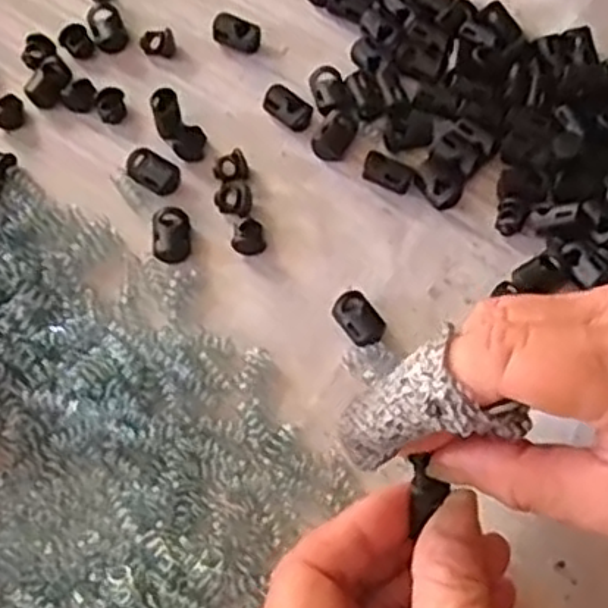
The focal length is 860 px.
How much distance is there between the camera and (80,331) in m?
0.313

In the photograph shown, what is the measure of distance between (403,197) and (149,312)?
109 mm

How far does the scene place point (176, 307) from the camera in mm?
322

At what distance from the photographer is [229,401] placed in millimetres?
305

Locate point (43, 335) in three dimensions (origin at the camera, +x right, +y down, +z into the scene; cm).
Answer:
(-9.1, 1.1, 31.0)

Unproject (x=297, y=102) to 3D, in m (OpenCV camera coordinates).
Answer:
(-0.002, -0.083, 0.357)

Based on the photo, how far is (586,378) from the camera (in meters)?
0.198

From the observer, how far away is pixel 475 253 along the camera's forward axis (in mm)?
332

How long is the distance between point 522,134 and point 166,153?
0.143m

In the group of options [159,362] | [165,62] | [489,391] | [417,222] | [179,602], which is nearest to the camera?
[489,391]

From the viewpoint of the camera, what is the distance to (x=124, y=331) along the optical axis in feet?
1.028

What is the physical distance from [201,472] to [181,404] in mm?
25

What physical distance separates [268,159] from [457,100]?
0.081m

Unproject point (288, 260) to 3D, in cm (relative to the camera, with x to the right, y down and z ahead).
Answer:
(-0.6, -1.7, 33.4)

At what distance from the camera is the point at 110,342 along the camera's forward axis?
30.9cm

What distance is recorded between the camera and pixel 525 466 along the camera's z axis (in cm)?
22.8

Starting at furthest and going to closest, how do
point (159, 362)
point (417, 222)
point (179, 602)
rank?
point (417, 222) > point (159, 362) > point (179, 602)

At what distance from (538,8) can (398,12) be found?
60mm

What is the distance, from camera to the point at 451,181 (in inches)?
13.33

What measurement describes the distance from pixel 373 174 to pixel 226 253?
6.5 cm

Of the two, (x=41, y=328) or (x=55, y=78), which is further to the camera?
(x=55, y=78)

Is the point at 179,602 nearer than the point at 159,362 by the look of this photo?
Yes

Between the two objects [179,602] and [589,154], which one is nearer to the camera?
[179,602]
